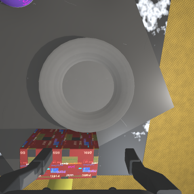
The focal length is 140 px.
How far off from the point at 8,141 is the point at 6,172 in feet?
0.238

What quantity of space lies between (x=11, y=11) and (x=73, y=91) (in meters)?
0.179

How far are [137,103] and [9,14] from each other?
0.985 ft

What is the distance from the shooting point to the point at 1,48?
0.262 meters

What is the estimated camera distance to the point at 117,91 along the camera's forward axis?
0.287 meters

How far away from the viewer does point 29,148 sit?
21.9 centimetres

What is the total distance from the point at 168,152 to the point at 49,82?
57.38 inches

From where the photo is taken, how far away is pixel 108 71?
0.282 meters

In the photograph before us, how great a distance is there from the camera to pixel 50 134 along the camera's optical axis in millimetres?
271

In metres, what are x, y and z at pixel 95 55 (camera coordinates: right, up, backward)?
(-0.002, 0.082, -0.269)

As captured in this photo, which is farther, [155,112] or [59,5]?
[155,112]

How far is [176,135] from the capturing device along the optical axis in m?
1.304

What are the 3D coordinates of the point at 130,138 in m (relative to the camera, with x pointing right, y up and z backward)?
(0.081, -0.099, -0.318)

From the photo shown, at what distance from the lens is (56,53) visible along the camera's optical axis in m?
0.256

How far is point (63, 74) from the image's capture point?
274 mm

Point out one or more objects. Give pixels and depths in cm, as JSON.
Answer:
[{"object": "plate", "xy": [86, 85], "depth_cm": 28.3}, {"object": "box", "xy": [66, 153], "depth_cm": 22.5}]
